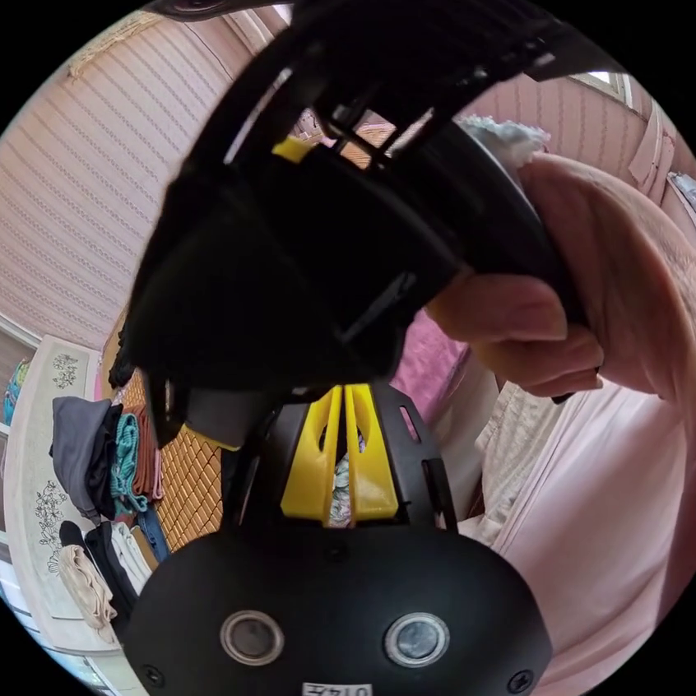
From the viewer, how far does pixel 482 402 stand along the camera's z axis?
0.81 meters

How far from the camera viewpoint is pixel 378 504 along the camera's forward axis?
59mm

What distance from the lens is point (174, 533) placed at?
398 millimetres

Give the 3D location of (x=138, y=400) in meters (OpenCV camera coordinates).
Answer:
(-0.872, 0.195, 0.704)

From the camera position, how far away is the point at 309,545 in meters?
0.04

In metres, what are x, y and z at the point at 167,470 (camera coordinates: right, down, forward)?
(-0.534, 0.349, 0.490)

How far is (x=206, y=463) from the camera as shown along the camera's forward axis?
0.45 m

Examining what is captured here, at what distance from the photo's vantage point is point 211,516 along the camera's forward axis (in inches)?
15.12

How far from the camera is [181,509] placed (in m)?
0.42

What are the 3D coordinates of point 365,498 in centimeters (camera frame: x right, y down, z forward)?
(0.6, 4.6, 6.1)

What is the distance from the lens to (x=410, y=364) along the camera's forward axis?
0.39 meters

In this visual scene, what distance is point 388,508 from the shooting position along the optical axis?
5.7 cm
